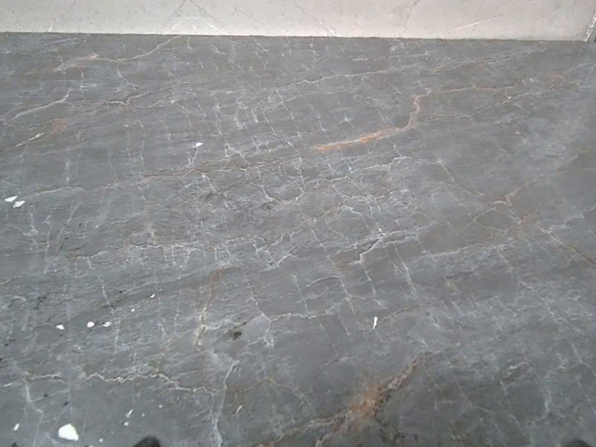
1. 28 centimetres: is pixel (251,261) farther than that from the camera?
No.
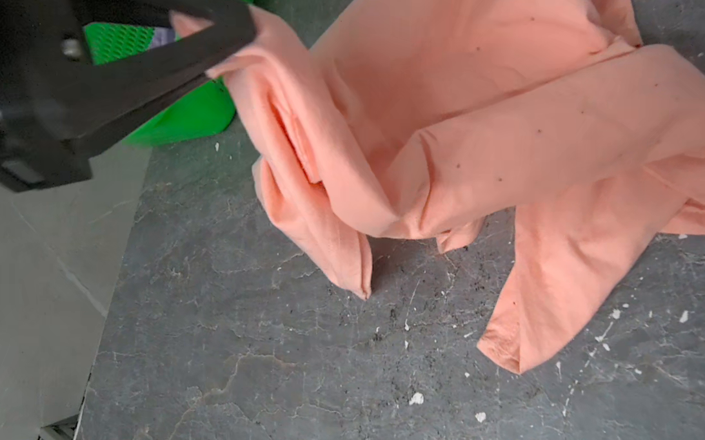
2. 59 centimetres: is pixel (492,390) farther than that from the camera?
No.
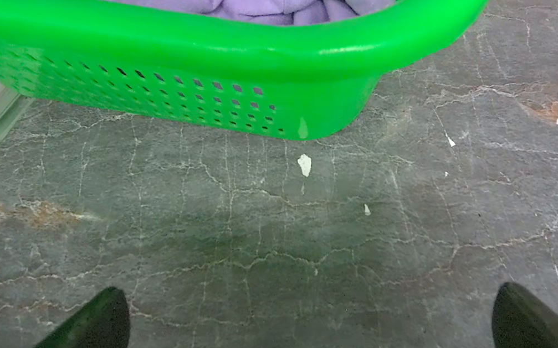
3. 18 centimetres: is pixel (70,48) farther than that from the camera?
No.
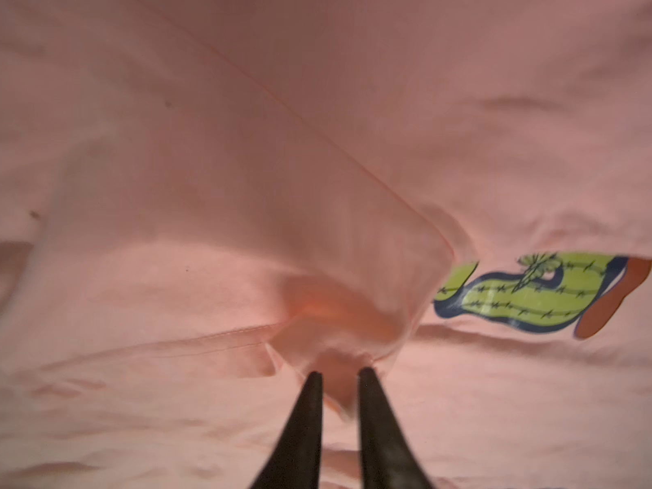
4. 4 centimetres: is pixel (390,86) farther than that from the camera?
Yes.
